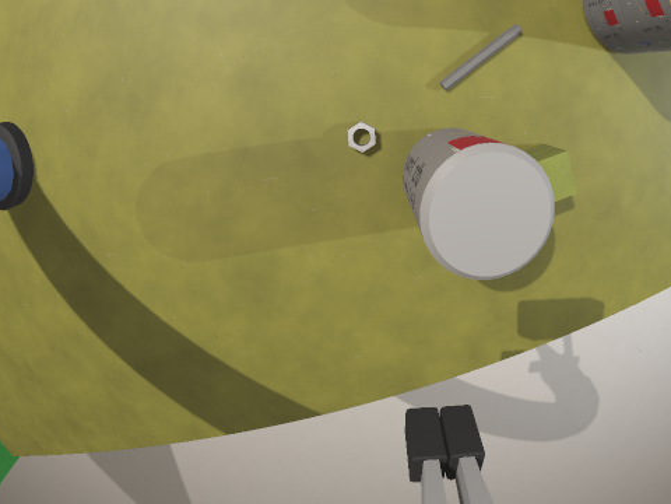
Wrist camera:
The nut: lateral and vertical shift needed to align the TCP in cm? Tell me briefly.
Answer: Roughly 2.6 cm left and 5.9 cm up.
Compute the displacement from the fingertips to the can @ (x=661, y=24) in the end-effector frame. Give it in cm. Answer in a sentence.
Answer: 16.0 cm right, 15.9 cm up and 11.9 cm forward to get there.
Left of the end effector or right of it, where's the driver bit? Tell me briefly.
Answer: From what I can see, right.
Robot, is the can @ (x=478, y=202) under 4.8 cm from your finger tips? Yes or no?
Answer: no
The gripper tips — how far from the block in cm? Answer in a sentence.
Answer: The gap is 20.6 cm.
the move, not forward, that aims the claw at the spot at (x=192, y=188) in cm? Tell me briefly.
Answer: 16.4 cm left and 3.0 cm up, roughly.
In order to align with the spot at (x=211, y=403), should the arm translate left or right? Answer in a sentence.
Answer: Pretty sure it's left.
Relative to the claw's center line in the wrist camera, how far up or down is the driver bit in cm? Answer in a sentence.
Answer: The driver bit is 12.8 cm up.
